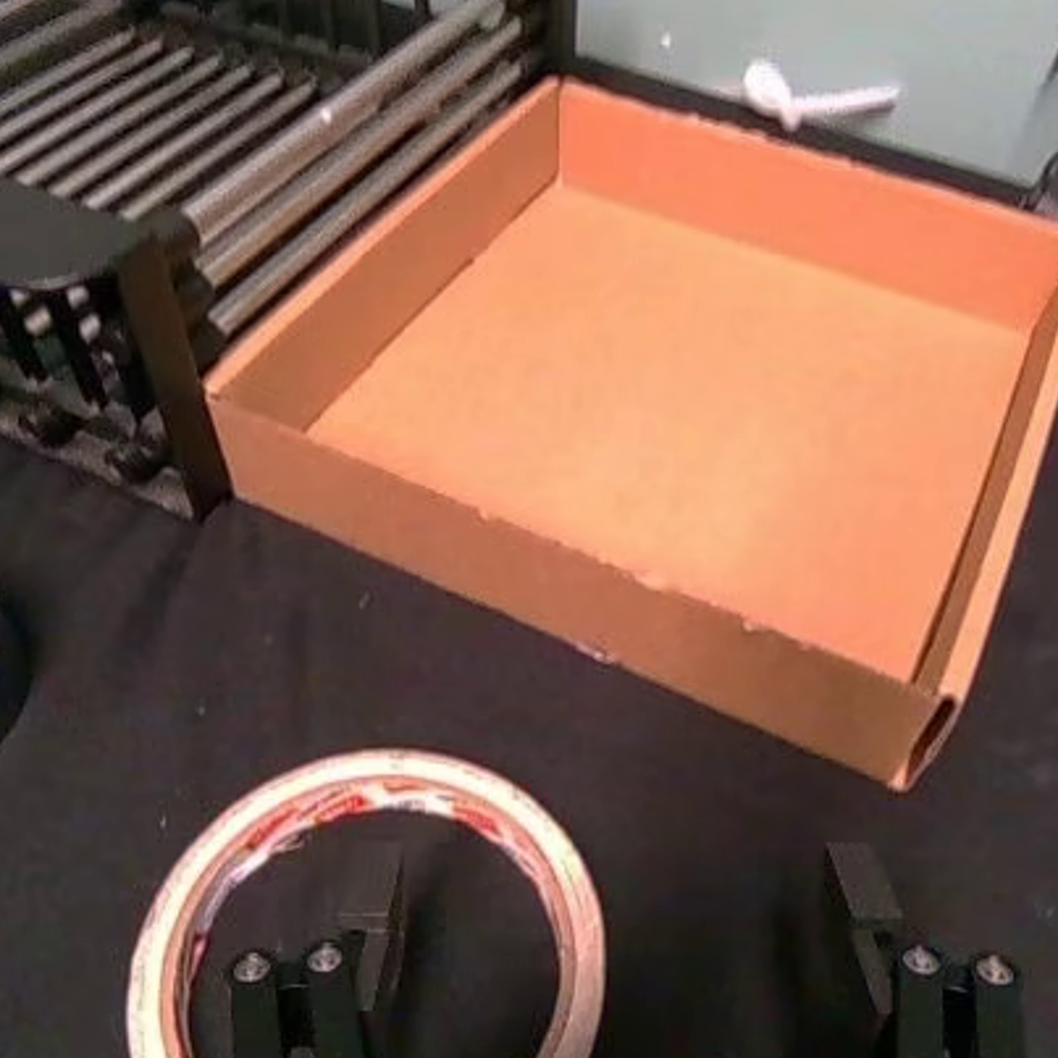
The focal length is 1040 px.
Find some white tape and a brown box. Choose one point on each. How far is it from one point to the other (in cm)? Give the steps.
White tape: at (358, 783), depth ≈ 23.1 cm
Brown box: at (686, 389), depth ≈ 33.1 cm
Offset across the image ≈ 13.4 cm
Depth offset = 33.1 - 23.1 = 10.0 cm
Total distance = √(offset across the image² + depth offset²) = √(13.4² + 10.0²) = 16.7 cm
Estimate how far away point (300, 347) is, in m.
0.293
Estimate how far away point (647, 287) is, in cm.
36.6
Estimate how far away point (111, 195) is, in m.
0.369
